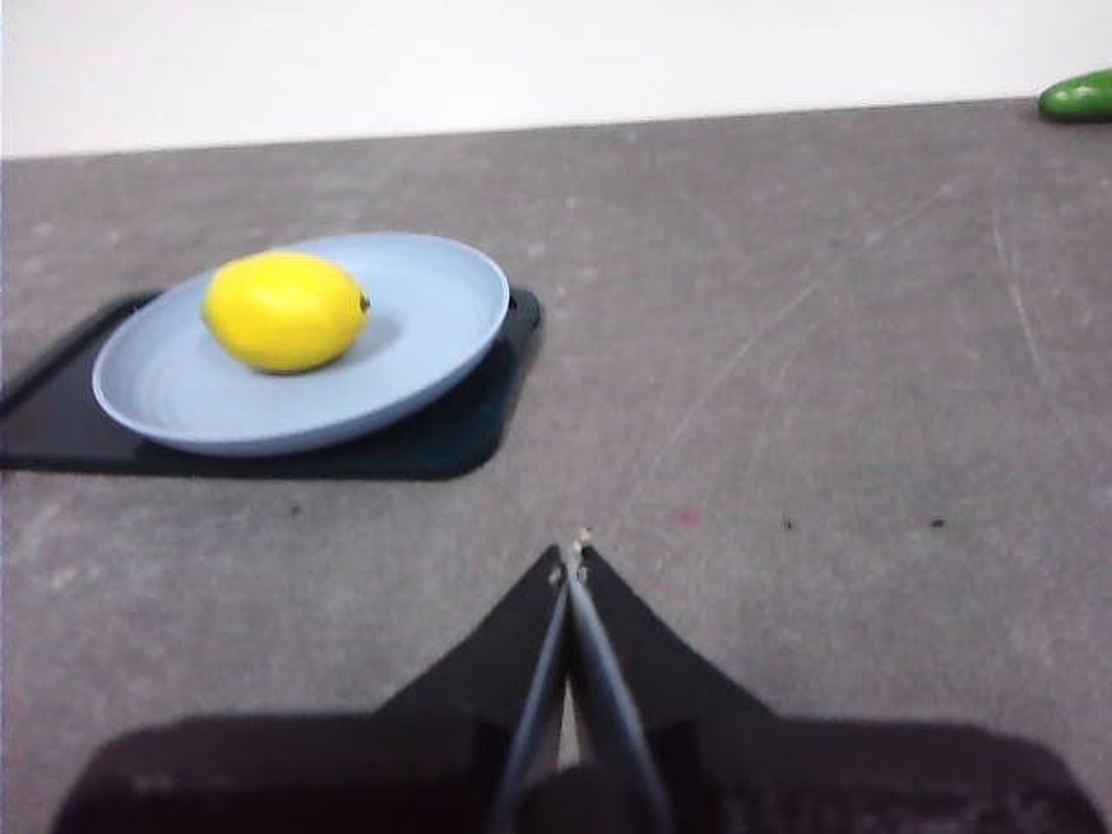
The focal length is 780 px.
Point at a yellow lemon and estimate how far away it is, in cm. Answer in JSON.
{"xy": [282, 311], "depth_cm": 36.2}
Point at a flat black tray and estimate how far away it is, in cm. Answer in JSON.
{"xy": [52, 419], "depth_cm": 38.5}
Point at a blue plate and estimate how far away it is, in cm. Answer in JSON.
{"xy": [419, 339], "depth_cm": 40.6}
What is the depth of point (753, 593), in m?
0.268
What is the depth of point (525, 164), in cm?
65.6
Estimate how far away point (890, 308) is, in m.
0.412
